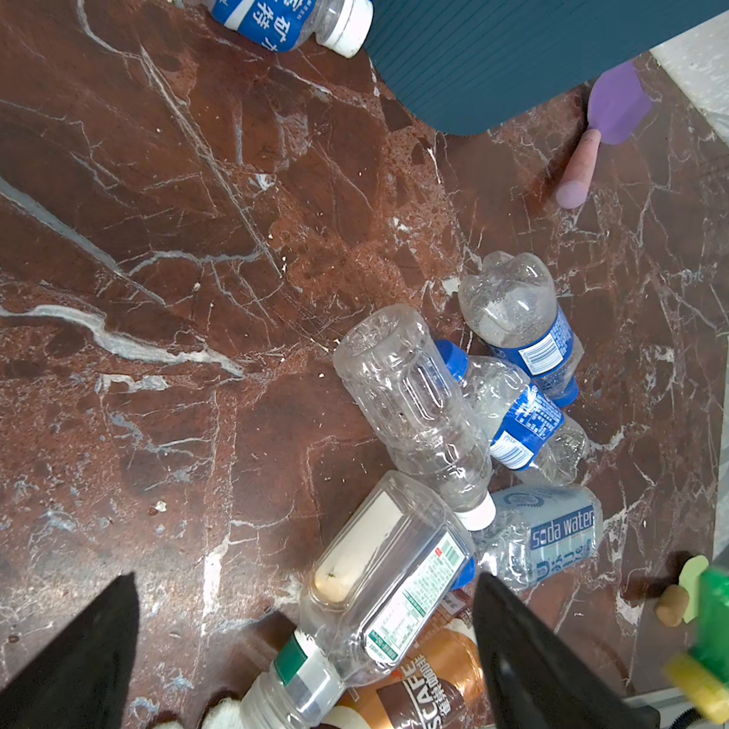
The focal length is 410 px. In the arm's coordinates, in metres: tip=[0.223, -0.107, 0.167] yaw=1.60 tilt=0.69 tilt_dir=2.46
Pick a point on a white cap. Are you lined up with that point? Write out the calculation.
White cap: pixel (345, 39)
Where the gripper would land, going straight down: (166, 473)
Offset right in the image ≈ 0.095 m
Offset up in the image ≈ 0.243 m
Image right, in the arm's axes = (cos(yaw), sin(yaw)) = (cos(1.60), sin(1.60)) = (-0.029, 1.000)
Image up, in the arm's axes = (-sin(yaw), cos(yaw)) = (-1.000, -0.029)
Move = offset right * image right + offset up * image up = 0.095 * (-0.029, 1.000) + 0.243 * (-1.000, -0.029) = (-0.246, 0.088) m
Target = tip + move = (0.223, -0.107) + (-0.246, 0.088) = (-0.023, -0.019) m
Length of the move = sqrt((-0.246)^2 + 0.088^2) = 0.261 m
Lined up (within 0.02 m)? 0.261 >= 0.02, so no
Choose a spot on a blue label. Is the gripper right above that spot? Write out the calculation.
Blue label: pixel (533, 419)
Where the gripper would land, going straight down: (166, 473)
Offset right in the image ≈ 0.262 m
Offset up in the image ≈ 0.020 m
Image right, in the arm's axes = (cos(yaw), sin(yaw)) = (cos(1.60), sin(1.60)) = (-0.029, 1.000)
Image up, in the arm's axes = (-sin(yaw), cos(yaw)) = (-1.000, -0.029)
Move = offset right * image right + offset up * image up = 0.262 * (-0.029, 1.000) + 0.020 * (-1.000, -0.029) = (-0.028, 0.261) m
Target = tip + move = (0.223, -0.107) + (-0.028, 0.261) = (0.195, 0.154) m
Length of the move = sqrt((-0.028)^2 + 0.261^2) = 0.262 m
Lined up (within 0.02 m)? 0.262 >= 0.02, so no
